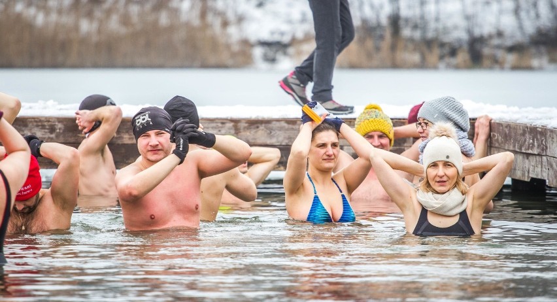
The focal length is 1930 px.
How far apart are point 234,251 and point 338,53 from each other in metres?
7.99

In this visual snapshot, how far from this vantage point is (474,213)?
15031mm

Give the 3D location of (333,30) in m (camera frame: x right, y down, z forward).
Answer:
(0.59, -1.31, 20.98)

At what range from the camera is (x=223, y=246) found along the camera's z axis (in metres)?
14.6

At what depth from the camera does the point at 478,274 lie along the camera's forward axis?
1227 cm

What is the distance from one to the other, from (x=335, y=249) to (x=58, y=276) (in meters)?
2.76

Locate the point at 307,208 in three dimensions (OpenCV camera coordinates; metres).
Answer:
(0.26, 0.50, 17.02)

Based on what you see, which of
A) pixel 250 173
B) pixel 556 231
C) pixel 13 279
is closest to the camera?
pixel 13 279

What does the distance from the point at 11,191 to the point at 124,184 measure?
2.78 meters

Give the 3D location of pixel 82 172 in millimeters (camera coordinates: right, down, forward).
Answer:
(-2216, 247, 21797)

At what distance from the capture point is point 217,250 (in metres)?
14.2

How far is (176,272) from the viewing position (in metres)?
12.4

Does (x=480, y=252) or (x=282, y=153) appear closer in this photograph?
(x=480, y=252)

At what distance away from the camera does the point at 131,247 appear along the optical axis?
1430cm

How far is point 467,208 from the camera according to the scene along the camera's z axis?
14891 millimetres

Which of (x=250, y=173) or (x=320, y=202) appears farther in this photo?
(x=250, y=173)

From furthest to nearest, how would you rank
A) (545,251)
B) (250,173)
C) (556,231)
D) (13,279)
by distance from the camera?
(250,173) > (556,231) > (545,251) > (13,279)

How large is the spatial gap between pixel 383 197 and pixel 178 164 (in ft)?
22.9

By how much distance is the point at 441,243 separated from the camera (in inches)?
566

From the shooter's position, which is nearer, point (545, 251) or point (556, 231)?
point (545, 251)

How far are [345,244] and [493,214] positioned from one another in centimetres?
492

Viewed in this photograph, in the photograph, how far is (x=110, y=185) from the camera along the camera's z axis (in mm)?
22312

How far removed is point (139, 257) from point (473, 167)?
312 centimetres
